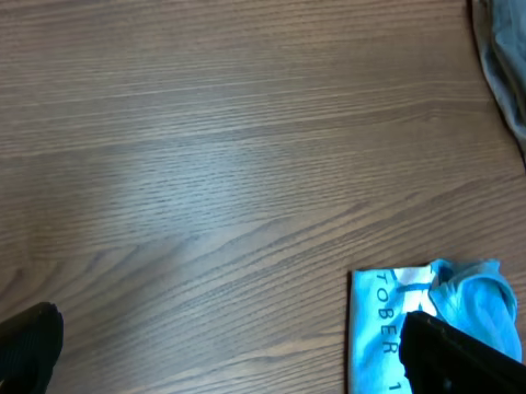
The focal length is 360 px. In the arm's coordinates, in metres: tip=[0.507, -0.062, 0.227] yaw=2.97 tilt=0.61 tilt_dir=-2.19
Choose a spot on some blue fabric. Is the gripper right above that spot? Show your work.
Blue fabric: at (462, 293)
Where the gripper would land: (156, 256)
Error right in the image ≈ 0.295 m
Error up in the image ≈ -0.036 m
Image right, in the arm's axes = (cos(yaw), sin(yaw)) = (cos(2.97), sin(2.97)) = (-0.985, 0.171)
Image up, in the arm's axes = (-sin(yaw), cos(yaw)) = (-0.171, -0.985)
Move = error right × image right + error up × image up = 0.295 × (-0.985, 0.171) + (-0.036) × (-0.171, -0.985) = (-0.284, 0.086) m
Goal = tip + move = (0.507, -0.062) + (-0.284, 0.086) = (0.223, 0.024) m
Length of the move = √((-0.284)² + 0.086²) = 0.297 m
Lined up (within 0.02 m)? 0.297 ≥ 0.02, so no
